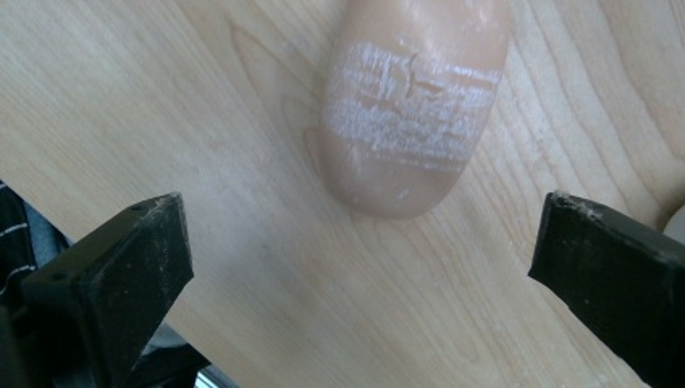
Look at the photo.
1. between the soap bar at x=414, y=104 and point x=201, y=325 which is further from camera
point x=201, y=325
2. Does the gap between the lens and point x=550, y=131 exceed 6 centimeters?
yep
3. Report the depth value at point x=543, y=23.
approximately 13 centimeters
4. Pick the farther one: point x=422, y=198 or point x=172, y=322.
point x=172, y=322
